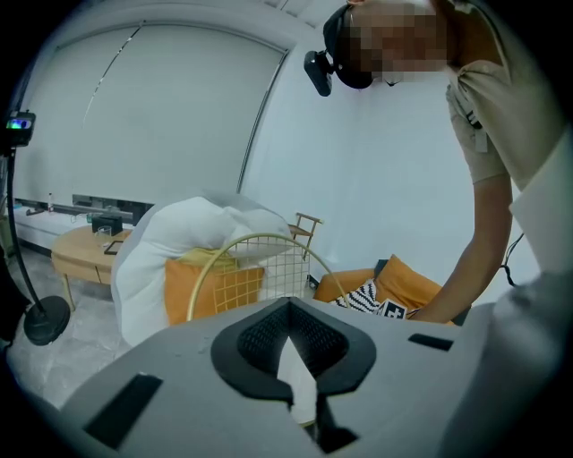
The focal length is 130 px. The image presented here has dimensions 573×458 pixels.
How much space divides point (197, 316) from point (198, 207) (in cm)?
37.4

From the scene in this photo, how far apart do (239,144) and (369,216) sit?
4.390ft

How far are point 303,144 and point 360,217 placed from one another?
87.5cm

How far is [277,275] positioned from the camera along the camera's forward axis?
646 mm

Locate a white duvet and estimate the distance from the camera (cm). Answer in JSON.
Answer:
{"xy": [180, 233], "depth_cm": 38.1}

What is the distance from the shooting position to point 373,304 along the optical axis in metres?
0.64

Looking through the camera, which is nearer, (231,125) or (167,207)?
(167,207)

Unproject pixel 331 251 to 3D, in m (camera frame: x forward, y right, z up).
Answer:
(1.485, 0.521, -0.253)

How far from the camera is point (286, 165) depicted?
1078mm

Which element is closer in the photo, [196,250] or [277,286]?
[196,250]

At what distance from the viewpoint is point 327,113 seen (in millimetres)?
1032

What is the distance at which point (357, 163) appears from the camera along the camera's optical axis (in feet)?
4.08

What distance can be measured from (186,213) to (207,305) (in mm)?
321

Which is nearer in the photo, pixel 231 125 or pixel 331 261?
pixel 231 125

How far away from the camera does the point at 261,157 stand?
0.97 m

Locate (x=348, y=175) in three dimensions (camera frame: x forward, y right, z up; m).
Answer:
(1.413, 0.721, 0.623)

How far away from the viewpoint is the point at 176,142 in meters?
0.78

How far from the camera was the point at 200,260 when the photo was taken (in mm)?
441
